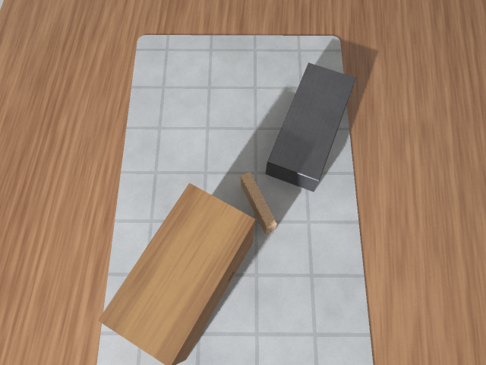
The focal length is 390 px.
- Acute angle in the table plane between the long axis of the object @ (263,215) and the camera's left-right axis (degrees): 65
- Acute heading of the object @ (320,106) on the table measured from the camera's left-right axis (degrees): 68
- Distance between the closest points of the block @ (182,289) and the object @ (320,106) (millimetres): 73
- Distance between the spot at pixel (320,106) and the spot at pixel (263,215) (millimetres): 139
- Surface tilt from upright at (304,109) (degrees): 90
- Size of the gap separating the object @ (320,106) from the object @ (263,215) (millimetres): 19
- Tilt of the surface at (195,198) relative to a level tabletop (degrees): 0
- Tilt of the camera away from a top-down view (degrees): 21
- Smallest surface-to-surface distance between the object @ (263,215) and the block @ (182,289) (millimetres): 15
